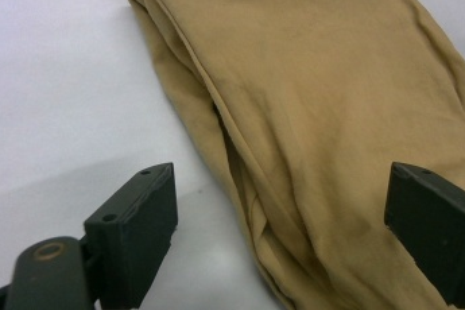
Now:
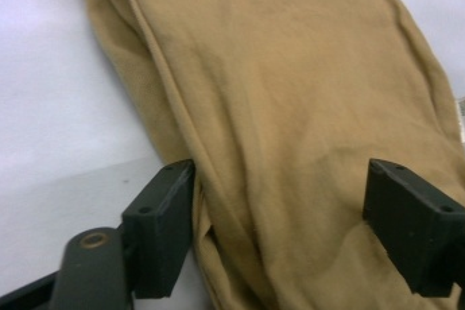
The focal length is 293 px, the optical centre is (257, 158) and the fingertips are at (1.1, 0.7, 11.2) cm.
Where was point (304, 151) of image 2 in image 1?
[339, 154]
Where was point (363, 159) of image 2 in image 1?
[394, 156]
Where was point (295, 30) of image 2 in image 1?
[322, 46]
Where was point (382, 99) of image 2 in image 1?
[407, 97]
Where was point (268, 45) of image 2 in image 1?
[300, 65]
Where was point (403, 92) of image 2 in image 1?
[428, 87]
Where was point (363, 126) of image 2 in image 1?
[391, 126]
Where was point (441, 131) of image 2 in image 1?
out of view
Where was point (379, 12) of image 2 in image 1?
[398, 16]
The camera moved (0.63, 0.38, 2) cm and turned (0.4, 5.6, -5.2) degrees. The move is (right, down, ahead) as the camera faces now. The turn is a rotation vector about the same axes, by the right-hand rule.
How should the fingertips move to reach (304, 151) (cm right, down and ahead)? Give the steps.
In image 1: (339, 154)
Lens distortion: small
With the camera's turn undone = (339, 154) rotated by (-0.4, -5.6, 5.2) degrees = (309, 162)
Parallax in y = 162 − 151 = 11 px
Pixels from centre = 162 − 158 = 4 px
Depth = (focal length × move down − pixels from centre × move ahead) ÷ parallax = (293 × 0.38 − 4 × 2) ÷ 11 = (111.34 − 8) ÷ 11 = 103.34 ÷ 11 = 9.4 cm
Right of the camera = (x − centre x) × depth ÷ focal length = (304 − 257) × 9.4 ÷ 293 = 1.5 cm
Down from the camera = (y − centre y) × depth ÷ focal length = (151 − 158) × 9.4 ÷ 293 = -0.2 cm
From the fingertips = (right, down, depth) − fingertips = (1.5, -0.2, 9.4) − (1.1, 0.7, 11.2) = (0.4, -0.9, -1.8) cm
If I closed now, would that point be between the fingertips? maybe
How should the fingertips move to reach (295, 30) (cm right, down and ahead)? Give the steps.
In image 1: (322, 46)
Lens distortion: small
With the camera's turn undone = (322, 46) rotated by (-0.4, -5.6, 5.2) degrees = (302, 55)
Parallax in y = 55 − 30 = 25 px
Pixels from centre = 55 − 158 = -103 px
Depth = (focal length × move down − pixels from centre × move ahead) ÷ parallax = (293 × 0.38 − (-103) × 2) ÷ 25 = (111.34 − (-206)) ÷ 25 = 317.34 ÷ 25 = 12.7 cm
Right of the camera = (x − centre x) × depth ÷ focal length = (295 − 257) × 12.7 ÷ 293 = 1.6 cm
Down from the camera = (y − centre y) × depth ÷ focal length = (30 − 158) × 12.7 ÷ 293 = -5.5 cm
From the fingertips = (right, down, depth) − fingertips = (1.6, -5.5, 12.7) − (1.1, 0.7, 11.2) = (0.5, -6.2, 1.5) cm
If I closed now, would that point be between the fingertips? no
